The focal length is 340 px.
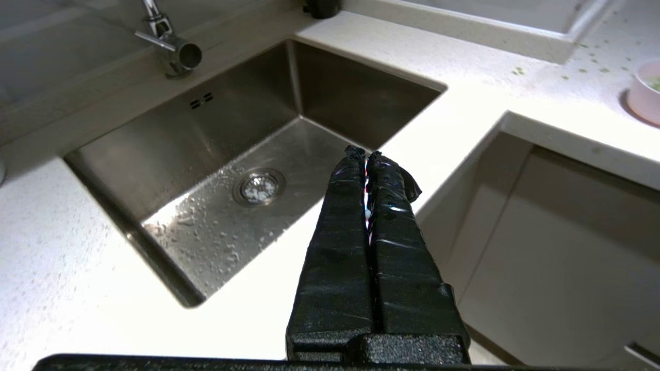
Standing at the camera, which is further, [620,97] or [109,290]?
[620,97]

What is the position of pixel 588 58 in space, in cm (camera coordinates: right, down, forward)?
(45.0, -23.1, 58.8)

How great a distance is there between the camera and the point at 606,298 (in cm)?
61.4

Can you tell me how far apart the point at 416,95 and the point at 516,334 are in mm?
690

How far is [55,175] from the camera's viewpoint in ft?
1.607

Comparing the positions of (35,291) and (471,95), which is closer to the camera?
(35,291)

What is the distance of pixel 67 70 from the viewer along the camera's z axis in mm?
581

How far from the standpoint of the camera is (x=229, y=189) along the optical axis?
0.747 meters

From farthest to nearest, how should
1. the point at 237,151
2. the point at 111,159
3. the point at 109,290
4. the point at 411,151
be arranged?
1. the point at 237,151
2. the point at 111,159
3. the point at 411,151
4. the point at 109,290

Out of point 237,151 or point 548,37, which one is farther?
point 237,151

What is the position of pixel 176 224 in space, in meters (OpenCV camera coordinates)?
(-0.322, 0.072, 0.695)

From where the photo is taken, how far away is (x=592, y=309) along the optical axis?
0.653 m

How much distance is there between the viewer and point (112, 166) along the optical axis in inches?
23.76

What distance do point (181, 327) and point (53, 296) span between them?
15.8 cm

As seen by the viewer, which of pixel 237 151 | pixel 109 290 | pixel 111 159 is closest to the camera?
pixel 109 290

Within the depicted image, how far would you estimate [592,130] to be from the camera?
46.6cm

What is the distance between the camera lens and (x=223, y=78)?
0.688 metres

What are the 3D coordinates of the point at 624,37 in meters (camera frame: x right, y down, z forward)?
(0.544, -0.284, 0.627)

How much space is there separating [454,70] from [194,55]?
462 millimetres

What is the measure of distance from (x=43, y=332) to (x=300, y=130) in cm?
63.7

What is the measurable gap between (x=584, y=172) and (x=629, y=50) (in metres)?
0.296

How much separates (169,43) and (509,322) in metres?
0.985

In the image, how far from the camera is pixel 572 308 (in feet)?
2.250
